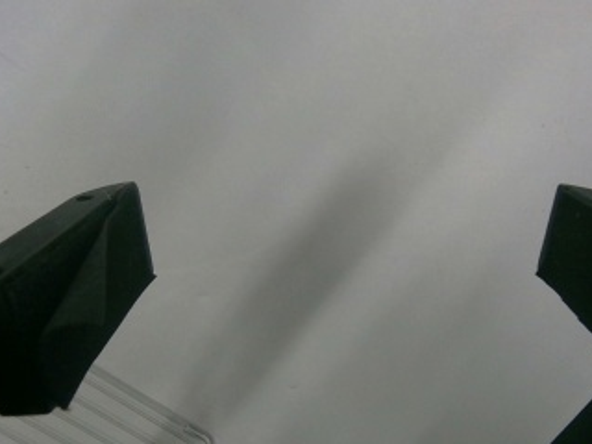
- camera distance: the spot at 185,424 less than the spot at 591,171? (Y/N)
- N
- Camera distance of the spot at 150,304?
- 17.5 centimeters
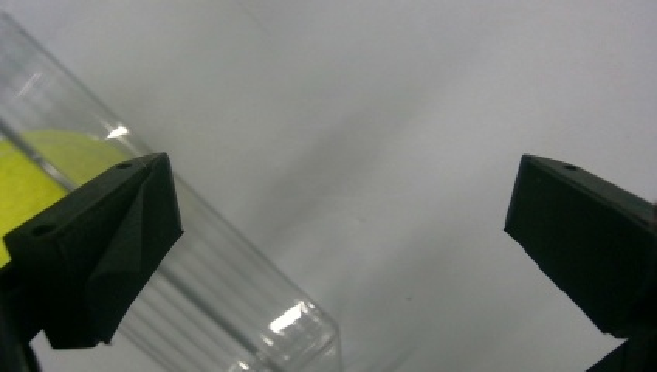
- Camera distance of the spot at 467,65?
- 17.8 centimeters
